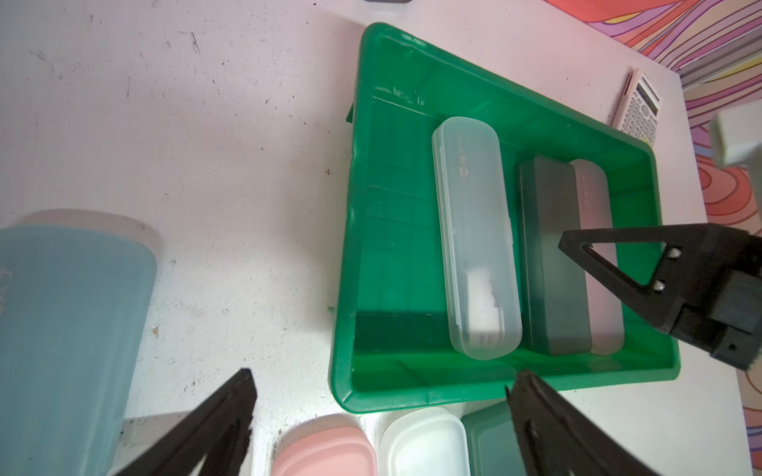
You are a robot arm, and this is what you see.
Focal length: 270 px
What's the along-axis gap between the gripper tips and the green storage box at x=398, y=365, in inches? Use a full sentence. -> The remaining forward travel before the fingers are even with the green storage box at x=398, y=365 is 3.0 inches.
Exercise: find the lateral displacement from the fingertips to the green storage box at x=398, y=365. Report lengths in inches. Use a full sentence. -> Compared with the fingertips, the green storage box at x=398, y=365 sits off to the side by 0.5 inches right.
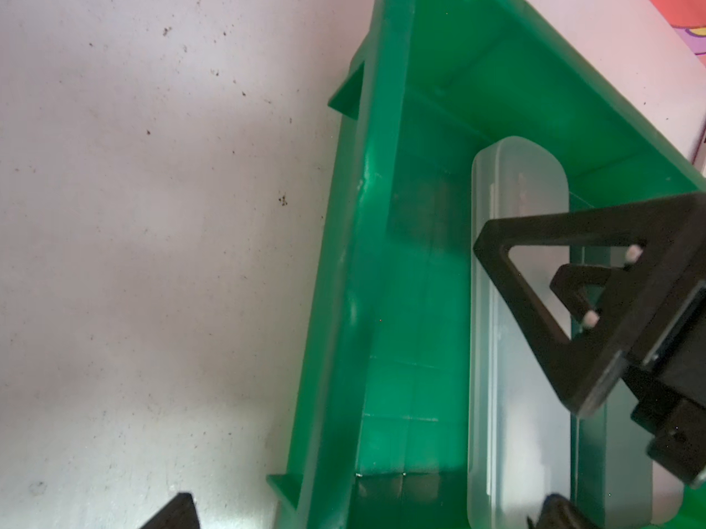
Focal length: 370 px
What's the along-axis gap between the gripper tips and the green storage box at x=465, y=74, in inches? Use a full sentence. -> The remaining forward travel before the fingers are even with the green storage box is 6.0 inches.
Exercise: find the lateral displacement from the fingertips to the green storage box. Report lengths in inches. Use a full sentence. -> Compared with the fingertips, the green storage box sits off to the side by 2.0 inches right.
